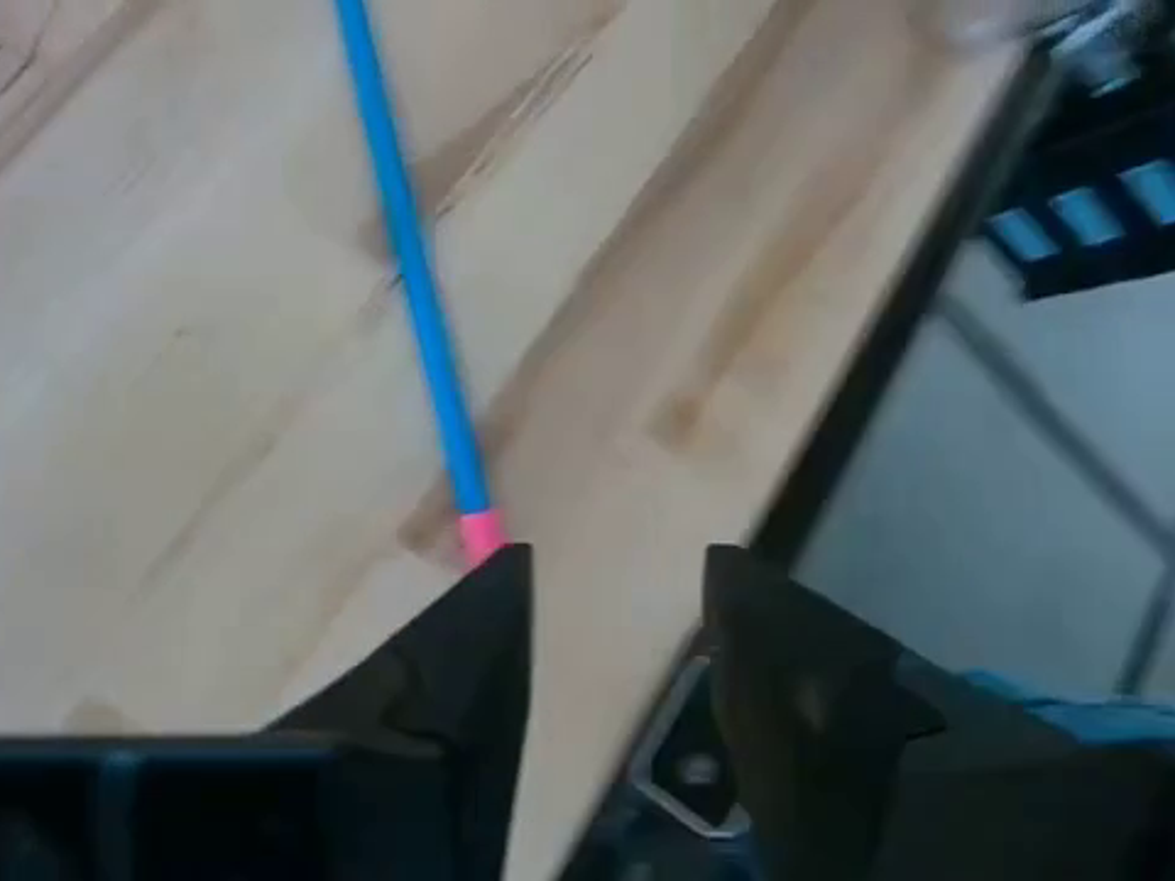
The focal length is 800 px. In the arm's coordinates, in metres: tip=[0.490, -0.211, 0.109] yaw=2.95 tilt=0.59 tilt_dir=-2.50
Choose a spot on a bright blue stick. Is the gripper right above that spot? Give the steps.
Bright blue stick: at (458, 439)
Going straight down, the gripper lands at: (423, 550)
Gap right in the image ≈ 0.008 m
Gap up in the image ≈ 0.029 m
Image right, in the arm's axes = (cos(yaw), sin(yaw)) = (cos(2.95), sin(2.95)) = (-0.982, 0.190)
Image up, in the arm's axes = (-sin(yaw), cos(yaw)) = (-0.190, -0.982)
Move = gap right * image right + gap up * image up = 0.008 * (-0.982, 0.190) + 0.029 * (-0.190, -0.982) = (-0.013, -0.027) m
Goal = tip + move = (0.490, -0.211) + (-0.013, -0.027) = (0.477, -0.238) m
Length of the move = sqrt((-0.013)^2 + (-0.027)^2) = 0.030 m
Lined up (within 0.02 m)? 0.030 >= 0.02, so no
